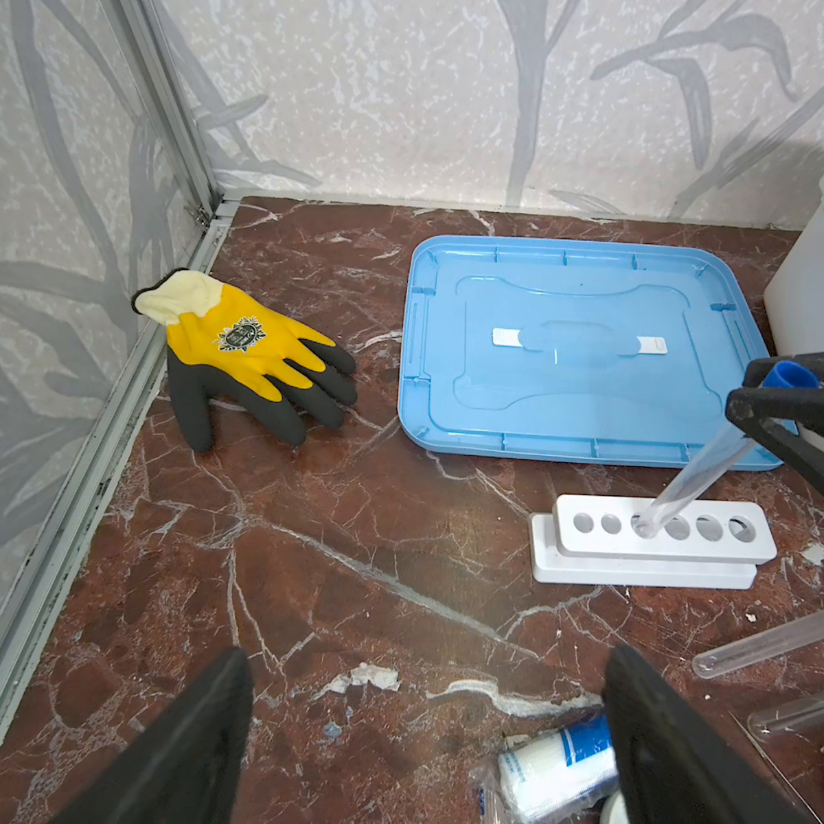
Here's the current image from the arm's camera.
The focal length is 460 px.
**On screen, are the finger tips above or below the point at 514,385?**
The finger tips appear below the point at 514,385 in the image.

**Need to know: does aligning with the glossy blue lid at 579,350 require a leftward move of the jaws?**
no

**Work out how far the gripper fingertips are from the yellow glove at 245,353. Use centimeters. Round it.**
The fingertips are 36 cm from the yellow glove at 245,353.

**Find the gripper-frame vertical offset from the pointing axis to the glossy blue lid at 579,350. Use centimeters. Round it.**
The up/down offset of the glossy blue lid at 579,350 from the tool axis, in the gripper's own frame, is 6 cm down.

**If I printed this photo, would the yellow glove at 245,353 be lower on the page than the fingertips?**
No.

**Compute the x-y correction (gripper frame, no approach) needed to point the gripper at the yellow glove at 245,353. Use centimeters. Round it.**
To line the gripper up with the yellow glove at 245,353 in its own frame, it should move 15 cm left and 5 cm down.

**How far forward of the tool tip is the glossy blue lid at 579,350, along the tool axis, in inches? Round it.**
14 in forward.

